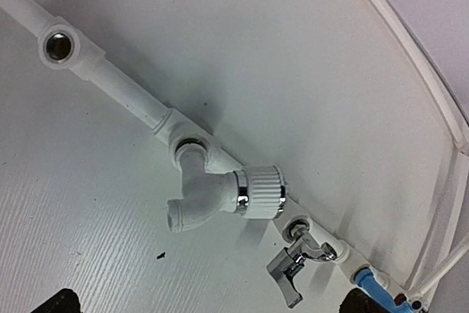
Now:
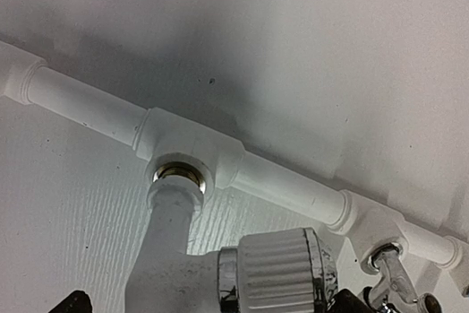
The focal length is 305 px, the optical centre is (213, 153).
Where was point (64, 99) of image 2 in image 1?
[119, 86]
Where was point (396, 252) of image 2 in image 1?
[305, 227]
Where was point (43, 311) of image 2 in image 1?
[36, 252]
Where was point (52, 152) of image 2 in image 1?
[87, 121]
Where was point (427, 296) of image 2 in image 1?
[327, 245]
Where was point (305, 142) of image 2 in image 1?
[252, 154]
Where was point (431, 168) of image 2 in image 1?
[330, 190]
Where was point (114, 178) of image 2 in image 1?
[129, 150]
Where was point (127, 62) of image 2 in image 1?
[155, 75]
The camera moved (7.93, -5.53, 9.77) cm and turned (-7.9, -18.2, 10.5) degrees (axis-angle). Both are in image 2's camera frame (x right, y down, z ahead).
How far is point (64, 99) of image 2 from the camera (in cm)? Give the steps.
Match in image 1: (119, 86)
Lens distortion: too large to triangulate
Depth by eye ~ 17.3 cm
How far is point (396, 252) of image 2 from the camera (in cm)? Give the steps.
Match in image 1: (305, 227)
Lens distortion: too large to triangulate
Depth by eye ~ 17.2 cm
